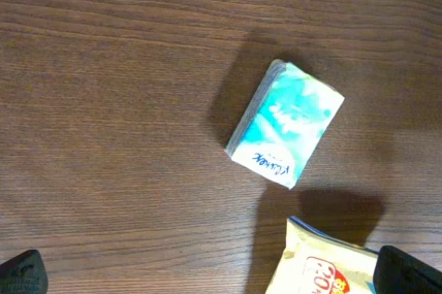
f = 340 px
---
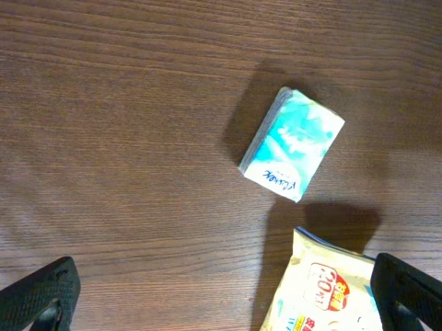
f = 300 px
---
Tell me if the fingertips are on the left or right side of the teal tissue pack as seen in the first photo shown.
left
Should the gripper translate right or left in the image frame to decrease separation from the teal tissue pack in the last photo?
right
